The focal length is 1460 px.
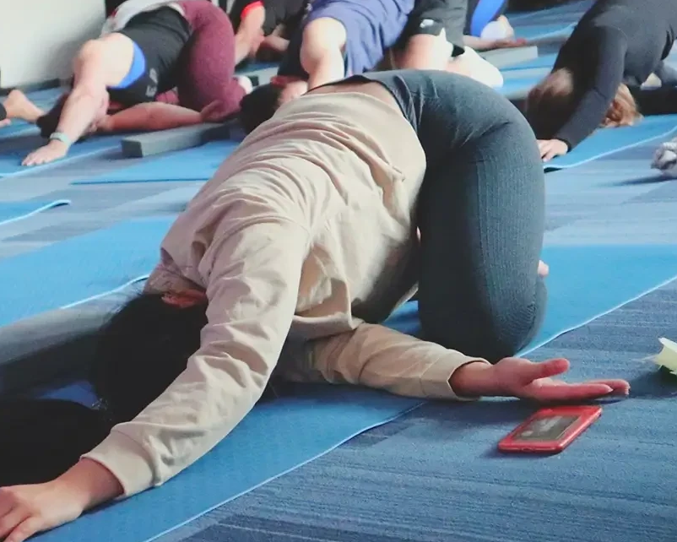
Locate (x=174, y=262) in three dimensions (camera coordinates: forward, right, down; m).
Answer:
(2.47, -0.28, -0.02)

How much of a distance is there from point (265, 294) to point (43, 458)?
0.44 m

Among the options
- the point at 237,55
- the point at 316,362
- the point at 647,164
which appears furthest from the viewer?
the point at 237,55

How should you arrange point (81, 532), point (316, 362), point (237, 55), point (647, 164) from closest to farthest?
point (81, 532) < point (316, 362) < point (647, 164) < point (237, 55)

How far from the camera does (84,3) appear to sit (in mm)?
9552

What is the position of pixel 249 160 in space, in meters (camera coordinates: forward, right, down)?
(2.52, -0.15, -0.19)

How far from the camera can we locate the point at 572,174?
4.48 m

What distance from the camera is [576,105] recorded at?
15.1ft

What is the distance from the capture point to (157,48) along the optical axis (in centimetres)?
634

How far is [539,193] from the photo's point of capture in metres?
2.70

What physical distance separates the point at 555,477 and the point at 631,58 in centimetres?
298

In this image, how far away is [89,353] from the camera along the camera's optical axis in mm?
2947

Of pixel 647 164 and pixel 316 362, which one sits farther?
pixel 647 164

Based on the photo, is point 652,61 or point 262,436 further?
point 652,61

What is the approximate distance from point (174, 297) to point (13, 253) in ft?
6.74

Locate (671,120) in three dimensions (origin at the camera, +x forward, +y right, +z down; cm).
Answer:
(512, 114, -52)

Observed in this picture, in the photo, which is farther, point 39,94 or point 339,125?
point 39,94

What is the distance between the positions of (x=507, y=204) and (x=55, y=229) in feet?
7.62

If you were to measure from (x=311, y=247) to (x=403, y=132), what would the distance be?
1.13ft

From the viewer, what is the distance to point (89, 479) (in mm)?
2056

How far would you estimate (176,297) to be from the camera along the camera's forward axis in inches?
91.7

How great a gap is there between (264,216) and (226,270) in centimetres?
12

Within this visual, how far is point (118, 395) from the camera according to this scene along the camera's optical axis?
7.44 feet
